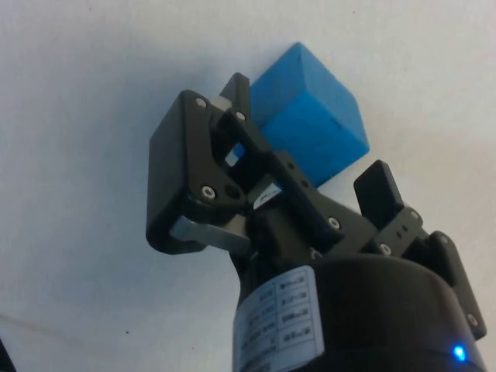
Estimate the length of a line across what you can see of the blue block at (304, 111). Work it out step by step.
Physical size ≈ 6.7 cm
Edges: (266, 72), (352, 162)
Apparent size = √((352 − 266)² + (162 − 72)²) = 124 px
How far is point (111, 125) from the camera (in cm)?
28.3
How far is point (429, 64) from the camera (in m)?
0.256
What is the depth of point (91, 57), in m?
0.254
